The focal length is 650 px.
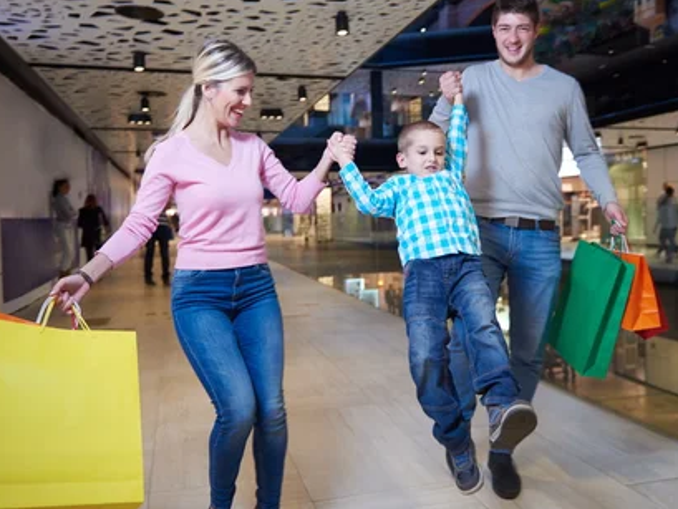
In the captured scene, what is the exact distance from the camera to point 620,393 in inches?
241

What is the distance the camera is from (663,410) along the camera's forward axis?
4585 mm

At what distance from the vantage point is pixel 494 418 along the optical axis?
1875 millimetres

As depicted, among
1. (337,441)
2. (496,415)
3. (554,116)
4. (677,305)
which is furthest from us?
(677,305)

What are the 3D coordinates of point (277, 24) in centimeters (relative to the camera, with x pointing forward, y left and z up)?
(687, 63, 241)

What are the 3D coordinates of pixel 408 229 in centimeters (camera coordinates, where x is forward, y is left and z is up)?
(217, -23, 8)

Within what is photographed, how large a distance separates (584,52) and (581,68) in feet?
2.29

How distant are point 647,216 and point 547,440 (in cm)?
497

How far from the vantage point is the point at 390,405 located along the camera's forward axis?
3.84m

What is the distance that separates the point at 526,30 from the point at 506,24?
8cm

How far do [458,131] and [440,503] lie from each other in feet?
4.56

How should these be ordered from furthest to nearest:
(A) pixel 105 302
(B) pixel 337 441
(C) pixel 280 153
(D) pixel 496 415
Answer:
(C) pixel 280 153 → (A) pixel 105 302 → (B) pixel 337 441 → (D) pixel 496 415

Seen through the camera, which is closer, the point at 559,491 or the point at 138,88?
the point at 559,491

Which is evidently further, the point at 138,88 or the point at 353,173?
the point at 138,88

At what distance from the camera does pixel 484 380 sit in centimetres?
194

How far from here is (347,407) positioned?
3.84 metres

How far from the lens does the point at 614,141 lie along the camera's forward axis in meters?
18.6

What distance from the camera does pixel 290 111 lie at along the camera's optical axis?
12764mm

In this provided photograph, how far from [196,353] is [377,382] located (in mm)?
2642

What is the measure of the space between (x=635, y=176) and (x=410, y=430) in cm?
2188

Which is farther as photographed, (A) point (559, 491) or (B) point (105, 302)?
(B) point (105, 302)

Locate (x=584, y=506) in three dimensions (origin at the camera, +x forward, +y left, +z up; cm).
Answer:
(237, -90, -93)

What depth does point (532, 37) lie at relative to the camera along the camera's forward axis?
2397 millimetres
